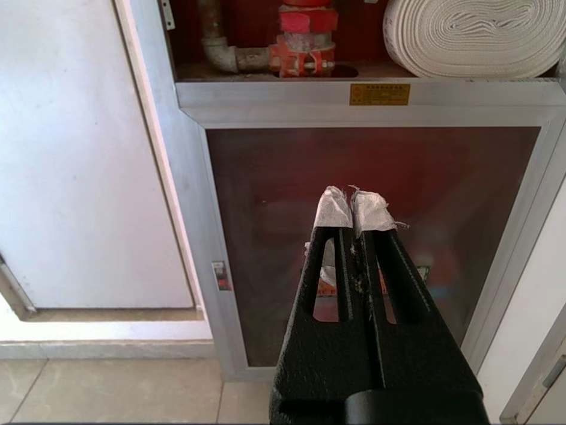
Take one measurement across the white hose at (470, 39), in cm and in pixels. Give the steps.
Physical size ~ 25.5 cm
Endpoints: (385, 39), (565, 39)
Size in pixels = 565 - 385 = 180 px
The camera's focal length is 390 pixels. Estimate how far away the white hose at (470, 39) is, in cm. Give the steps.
Depth = focal length * physical size / size in pixels = 390 * 25.5 / 180 = 55.2 cm
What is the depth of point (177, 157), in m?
0.653
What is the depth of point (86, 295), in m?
1.221
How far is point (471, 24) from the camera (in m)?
0.554
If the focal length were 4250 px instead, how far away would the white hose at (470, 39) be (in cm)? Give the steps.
Depth = focal length * physical size / size in pixels = 4250 * 25.5 / 180 = 602.1 cm
